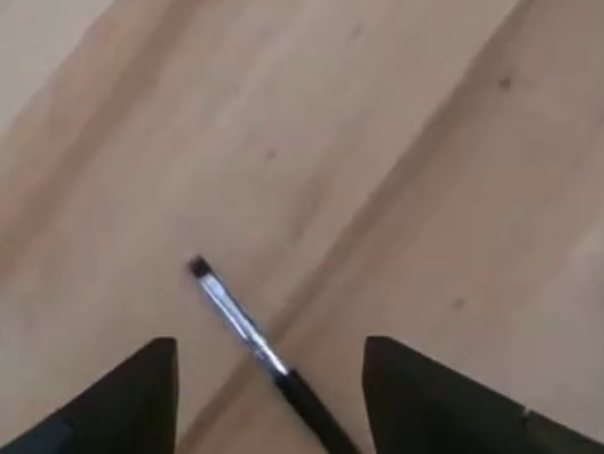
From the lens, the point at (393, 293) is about 15.6 centimeters away.
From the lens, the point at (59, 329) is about 15.0 centimeters away.
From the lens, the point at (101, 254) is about 15.5 centimeters away.
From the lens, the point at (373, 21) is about 17.2 centimeters away.
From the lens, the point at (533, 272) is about 15.9 centimeters away.
